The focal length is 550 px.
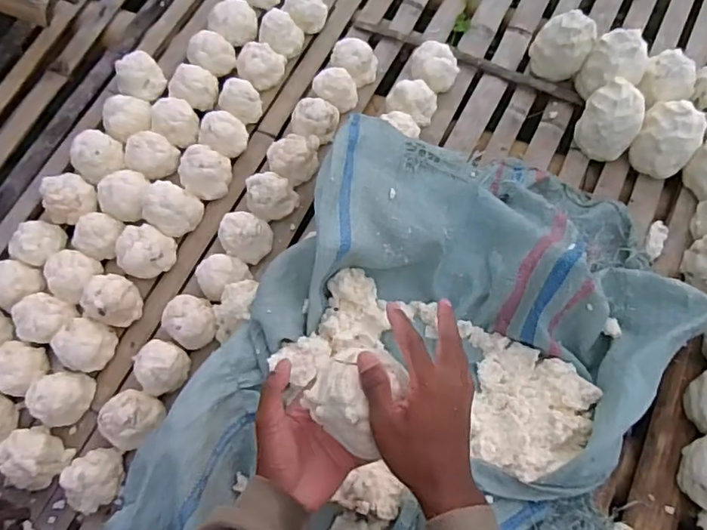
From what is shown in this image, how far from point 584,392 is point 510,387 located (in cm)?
8.8

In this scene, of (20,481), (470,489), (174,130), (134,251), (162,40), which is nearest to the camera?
(470,489)

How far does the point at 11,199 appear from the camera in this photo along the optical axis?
0.833 meters

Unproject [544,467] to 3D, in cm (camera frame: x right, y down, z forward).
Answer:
(22.5, 23.8, 65.0)

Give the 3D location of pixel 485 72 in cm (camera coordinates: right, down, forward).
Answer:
(21.8, -31.9, 91.6)

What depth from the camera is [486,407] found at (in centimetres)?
71.5

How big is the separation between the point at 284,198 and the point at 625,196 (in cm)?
53.0

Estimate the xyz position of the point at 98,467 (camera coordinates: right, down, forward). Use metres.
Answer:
(-0.300, 0.239, 0.651)

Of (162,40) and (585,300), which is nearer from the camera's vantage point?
(585,300)

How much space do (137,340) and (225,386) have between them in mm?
185

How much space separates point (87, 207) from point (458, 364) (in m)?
0.590

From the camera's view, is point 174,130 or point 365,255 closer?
point 365,255

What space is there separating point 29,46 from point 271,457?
829mm

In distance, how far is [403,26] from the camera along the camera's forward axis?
96.1 centimetres

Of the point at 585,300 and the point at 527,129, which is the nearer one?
the point at 585,300

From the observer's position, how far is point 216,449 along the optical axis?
620mm

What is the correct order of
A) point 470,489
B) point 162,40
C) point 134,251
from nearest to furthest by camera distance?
point 470,489, point 134,251, point 162,40

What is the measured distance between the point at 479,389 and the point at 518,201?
27.3cm

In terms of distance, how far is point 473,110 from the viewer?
893 mm

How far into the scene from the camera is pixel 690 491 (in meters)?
0.677

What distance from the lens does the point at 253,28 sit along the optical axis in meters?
0.934

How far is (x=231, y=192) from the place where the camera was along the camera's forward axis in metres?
0.835

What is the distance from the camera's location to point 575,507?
677mm
